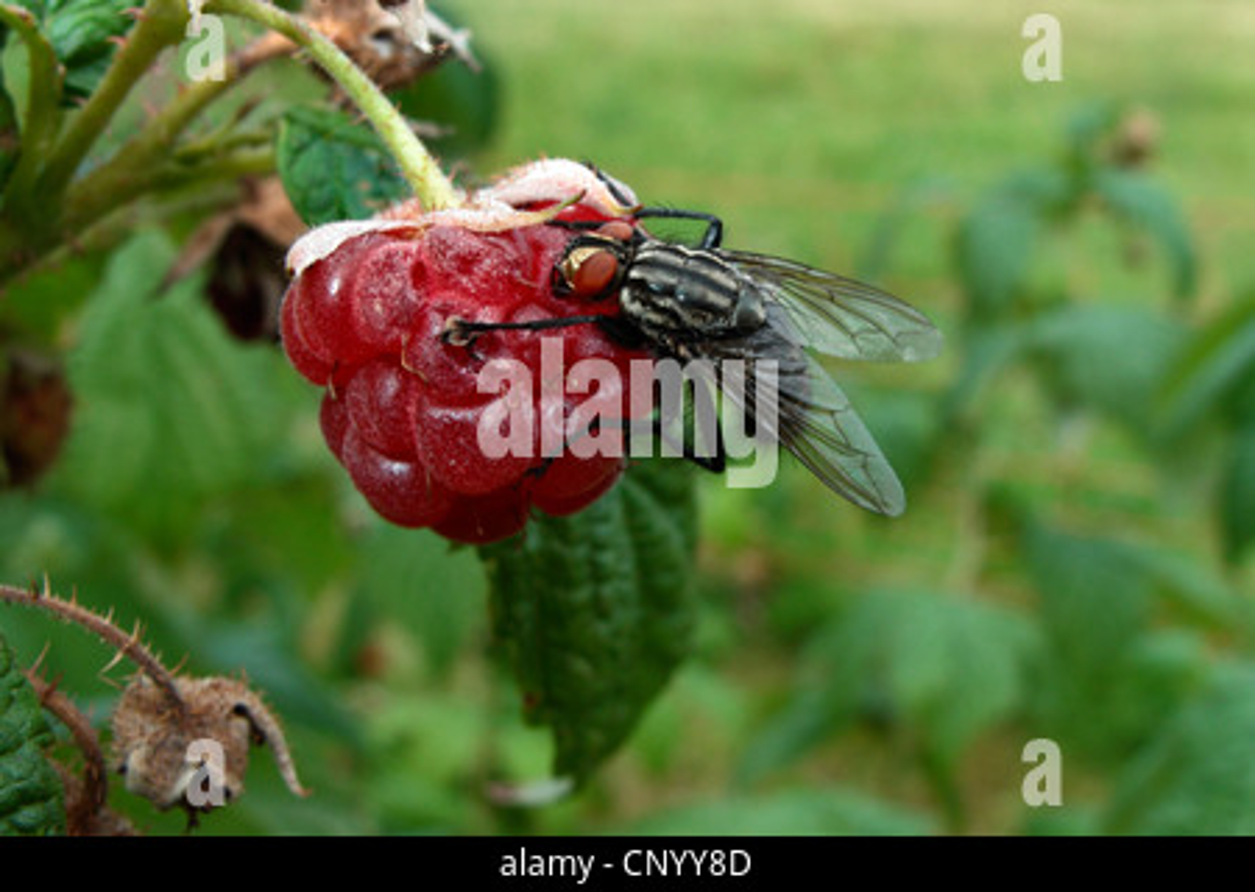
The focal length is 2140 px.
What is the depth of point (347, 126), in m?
0.089
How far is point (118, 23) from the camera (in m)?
0.086
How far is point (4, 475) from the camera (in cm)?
11.4
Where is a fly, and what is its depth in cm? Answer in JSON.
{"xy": [751, 333], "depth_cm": 8.9}
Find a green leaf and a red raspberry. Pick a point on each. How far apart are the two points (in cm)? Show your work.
Green leaf: at (598, 611), depth ≈ 9.8 cm
Red raspberry: at (439, 380), depth ≈ 7.9 cm
Offset across the image ≈ 1.1 cm
Depth offset = 9.8 − 7.9 = 1.9 cm
Distance = √(offset across the image² + depth offset²) = √(1.1² + 1.9²) = 2.2 cm
